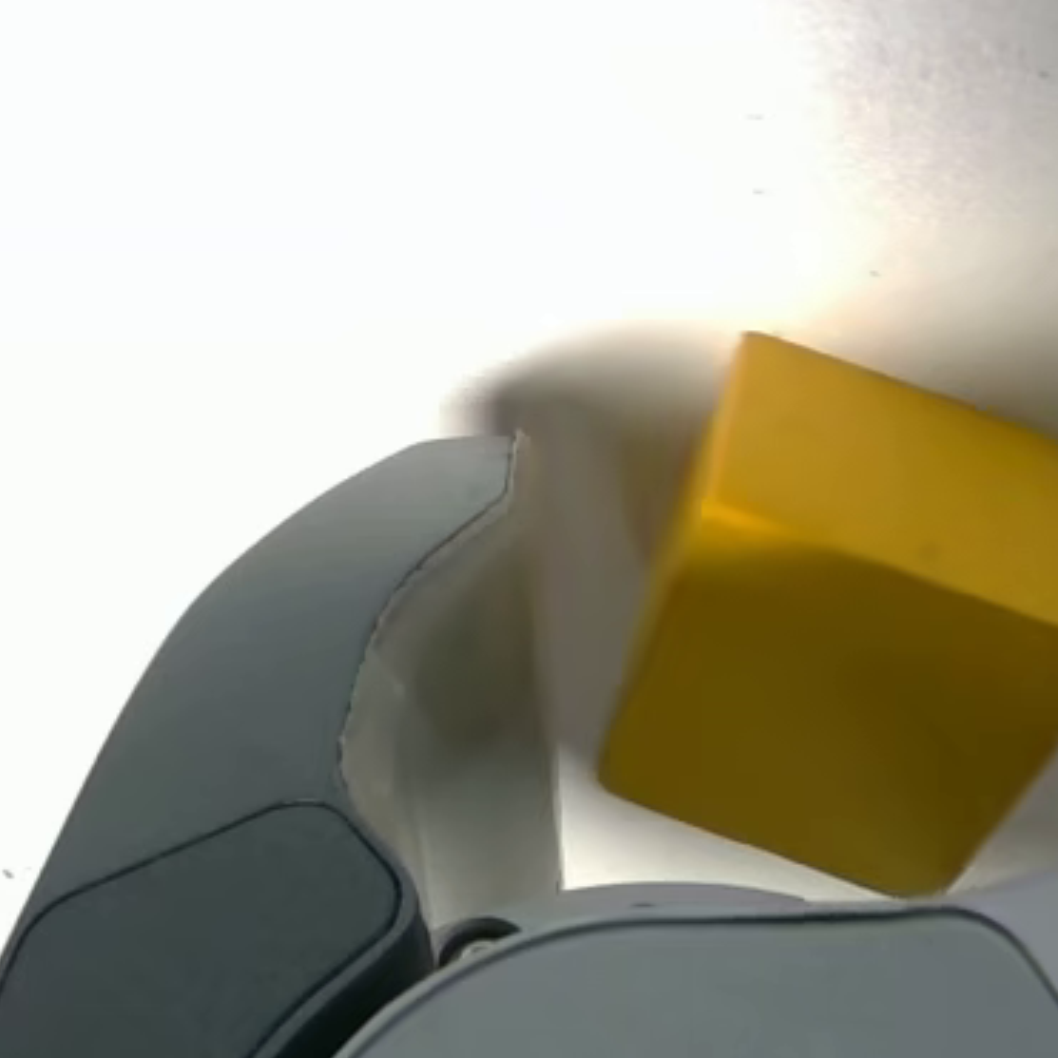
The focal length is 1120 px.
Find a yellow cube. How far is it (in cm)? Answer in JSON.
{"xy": [868, 623], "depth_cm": 10.2}
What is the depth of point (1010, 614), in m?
0.098
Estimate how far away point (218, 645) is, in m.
0.090
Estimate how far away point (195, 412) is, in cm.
15.9
